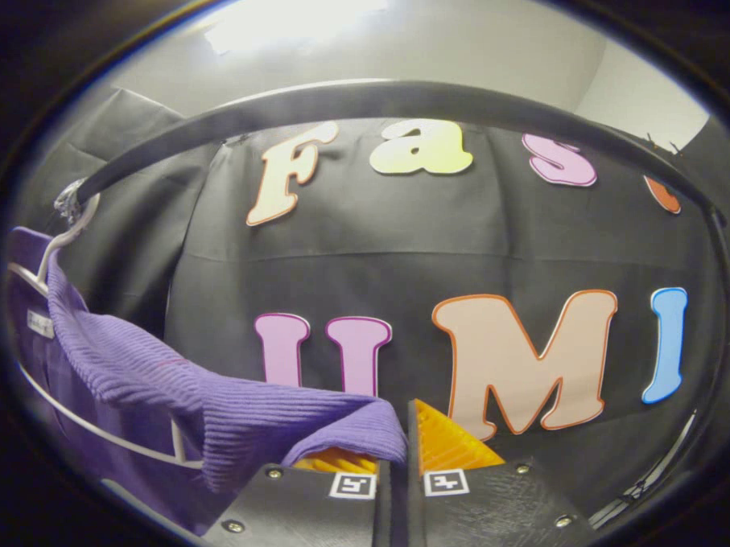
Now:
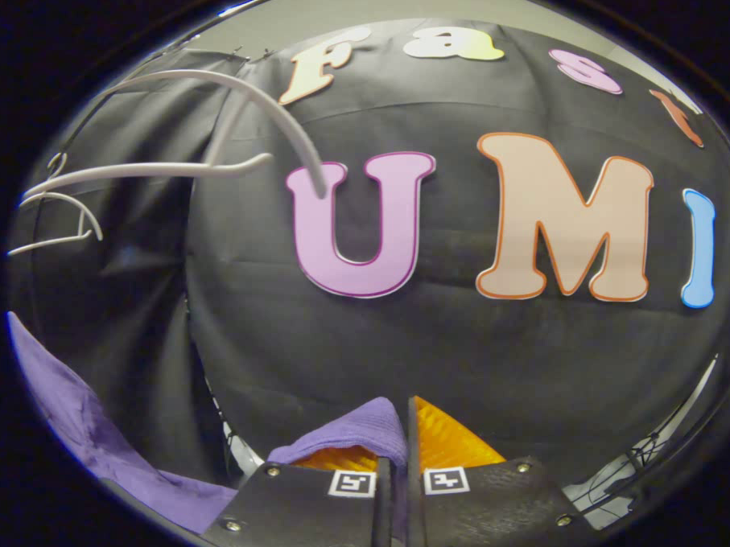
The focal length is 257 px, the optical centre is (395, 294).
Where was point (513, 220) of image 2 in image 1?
[465, 385]
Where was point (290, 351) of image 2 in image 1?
hidden
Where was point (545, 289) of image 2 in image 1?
[495, 434]
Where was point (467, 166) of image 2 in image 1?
[423, 332]
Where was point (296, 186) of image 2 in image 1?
[264, 335]
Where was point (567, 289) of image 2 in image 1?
[518, 430]
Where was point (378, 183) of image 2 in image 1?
[339, 347]
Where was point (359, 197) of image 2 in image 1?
[322, 353]
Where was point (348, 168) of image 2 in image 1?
[310, 325]
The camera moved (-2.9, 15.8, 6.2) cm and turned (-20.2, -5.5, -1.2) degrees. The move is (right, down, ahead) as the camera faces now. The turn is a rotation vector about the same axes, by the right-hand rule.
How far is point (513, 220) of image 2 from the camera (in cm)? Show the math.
In image 1: (465, 385)
Lens distortion: too large to triangulate
Depth ~ 34.8 cm
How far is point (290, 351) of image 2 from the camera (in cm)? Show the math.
In image 1: hidden, so can't triangulate
Depth ~ 51.1 cm
